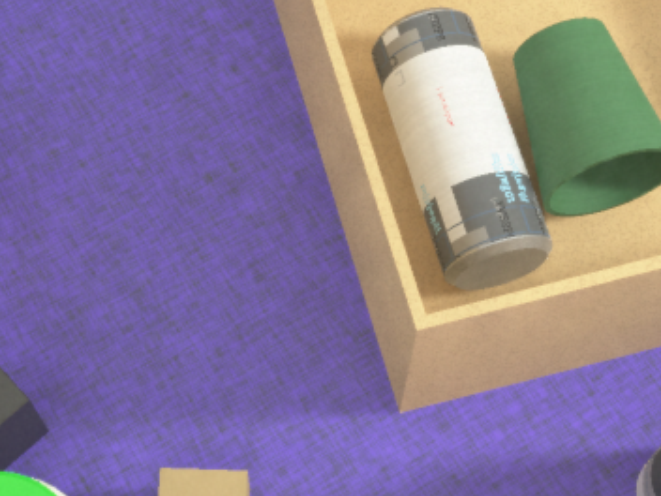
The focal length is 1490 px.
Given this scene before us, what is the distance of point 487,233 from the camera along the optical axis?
69.9 centimetres

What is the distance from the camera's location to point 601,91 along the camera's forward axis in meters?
0.716

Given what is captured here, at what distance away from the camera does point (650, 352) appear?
73.6cm

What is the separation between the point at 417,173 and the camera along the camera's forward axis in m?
0.729

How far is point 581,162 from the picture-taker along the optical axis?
70.4cm

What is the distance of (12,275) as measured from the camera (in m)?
0.747

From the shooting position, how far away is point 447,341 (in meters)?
0.636
